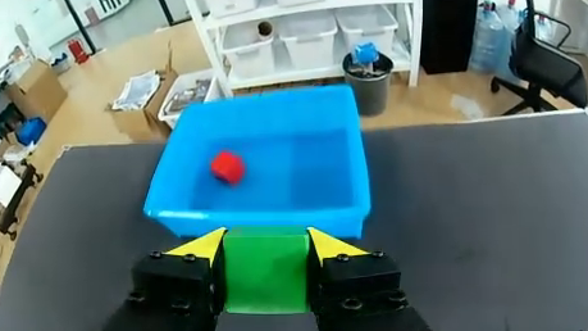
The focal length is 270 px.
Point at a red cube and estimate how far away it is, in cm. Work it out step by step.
Location: (226, 167)
Edges: (214, 160), (243, 174)
Size in pixels = √((243 − 214)² + (174 − 160)²) = 32 px
Physical size ≈ 4.0 cm
Distance = focal length × physical size / size in pixels = 270 × 4.0 / 32 = 33.8 cm
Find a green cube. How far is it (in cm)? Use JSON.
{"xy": [265, 258], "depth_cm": 10.2}
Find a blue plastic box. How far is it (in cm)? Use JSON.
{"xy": [295, 136], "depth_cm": 36.8}
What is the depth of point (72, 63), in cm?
322.9
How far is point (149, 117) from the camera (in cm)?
145.7
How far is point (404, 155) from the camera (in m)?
0.311
